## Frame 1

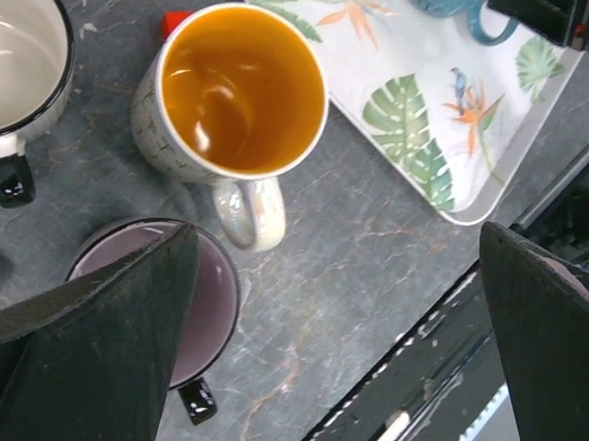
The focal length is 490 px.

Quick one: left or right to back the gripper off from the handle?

right

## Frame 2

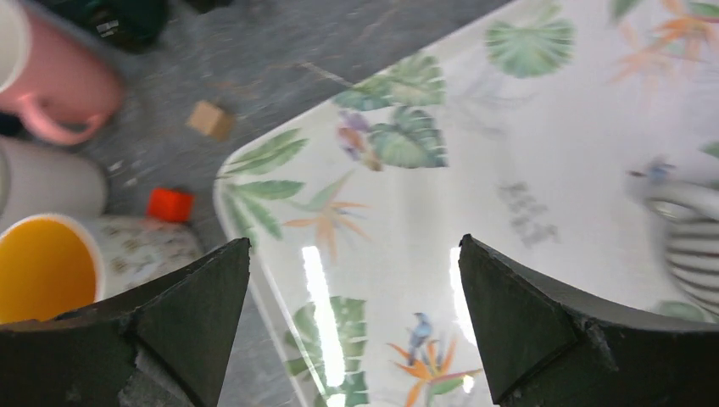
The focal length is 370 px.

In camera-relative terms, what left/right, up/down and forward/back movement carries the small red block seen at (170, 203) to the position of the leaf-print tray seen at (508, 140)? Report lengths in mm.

290 mm to the right, 52 mm up, 19 mm back

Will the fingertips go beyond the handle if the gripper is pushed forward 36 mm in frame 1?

no

